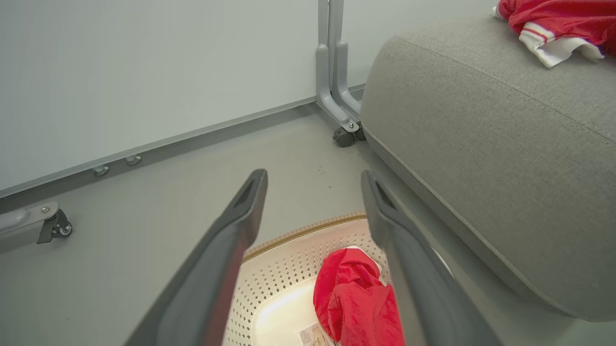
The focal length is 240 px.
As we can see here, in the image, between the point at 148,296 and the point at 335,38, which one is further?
the point at 335,38

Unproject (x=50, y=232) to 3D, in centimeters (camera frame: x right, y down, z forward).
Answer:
(-55.0, 14.5, 46.6)

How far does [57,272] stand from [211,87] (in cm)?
52.9

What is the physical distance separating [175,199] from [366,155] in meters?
0.521

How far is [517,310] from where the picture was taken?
1.306 ft

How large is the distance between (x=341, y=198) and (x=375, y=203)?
1.626 ft

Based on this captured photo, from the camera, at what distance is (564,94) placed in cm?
27.0

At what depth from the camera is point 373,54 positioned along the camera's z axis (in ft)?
2.538

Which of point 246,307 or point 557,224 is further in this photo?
point 246,307

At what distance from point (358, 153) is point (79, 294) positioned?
0.709 m

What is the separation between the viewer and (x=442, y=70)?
0.376m

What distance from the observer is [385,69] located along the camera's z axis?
47.5 centimetres

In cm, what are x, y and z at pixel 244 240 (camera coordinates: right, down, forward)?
(-2.1, 2.5, 7.8)

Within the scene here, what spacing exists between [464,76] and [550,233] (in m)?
0.241

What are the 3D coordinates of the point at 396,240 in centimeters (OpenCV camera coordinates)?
(2.7, 2.3, 7.2)

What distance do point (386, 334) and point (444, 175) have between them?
0.872 feet

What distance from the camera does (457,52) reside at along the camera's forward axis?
0.369 m

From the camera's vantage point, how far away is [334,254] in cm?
39.3

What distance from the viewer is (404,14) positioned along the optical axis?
2.392 feet

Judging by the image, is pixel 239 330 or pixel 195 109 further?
pixel 195 109

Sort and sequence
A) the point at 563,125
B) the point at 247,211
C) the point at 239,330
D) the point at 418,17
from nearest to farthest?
the point at 247,211
the point at 563,125
the point at 239,330
the point at 418,17

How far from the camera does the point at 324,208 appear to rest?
556 millimetres

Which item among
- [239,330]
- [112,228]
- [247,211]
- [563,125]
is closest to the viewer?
[247,211]
